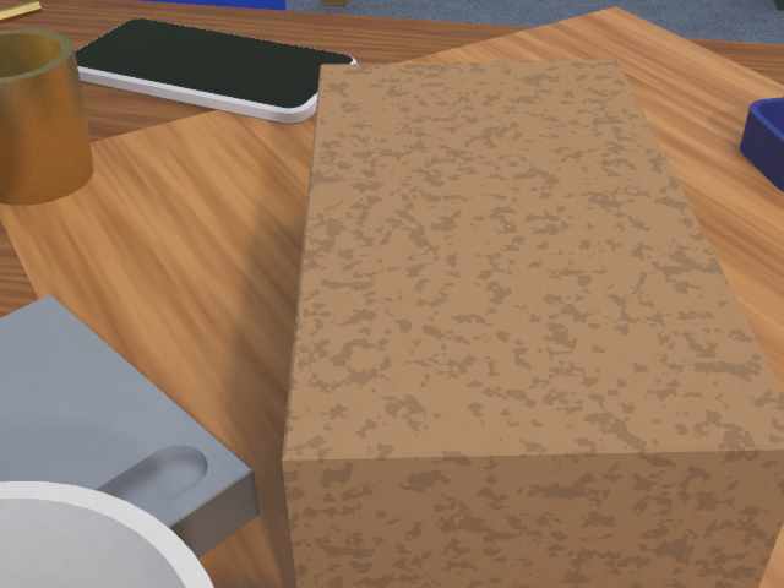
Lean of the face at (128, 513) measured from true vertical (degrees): 90
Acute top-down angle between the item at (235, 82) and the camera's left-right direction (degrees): 24
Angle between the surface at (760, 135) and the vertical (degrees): 0
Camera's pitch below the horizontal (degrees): 38
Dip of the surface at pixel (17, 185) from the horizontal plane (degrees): 86
